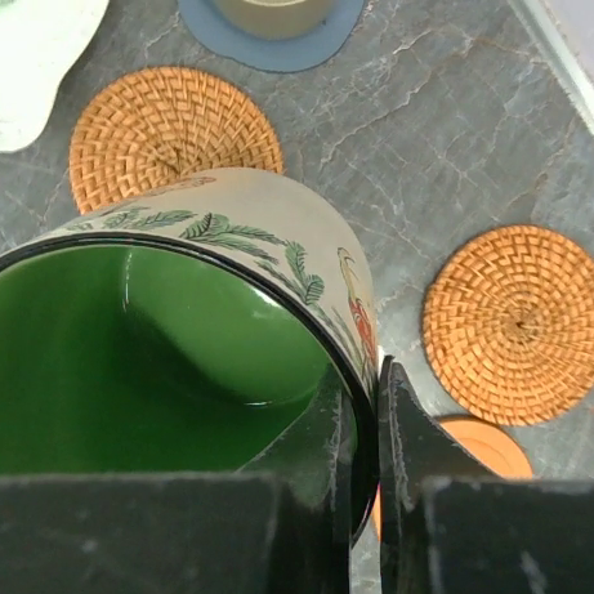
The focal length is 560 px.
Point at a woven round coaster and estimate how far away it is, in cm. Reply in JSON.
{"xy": [170, 125], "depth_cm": 26.5}
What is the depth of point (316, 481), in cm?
7.3
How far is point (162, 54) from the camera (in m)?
0.266
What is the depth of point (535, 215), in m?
0.301
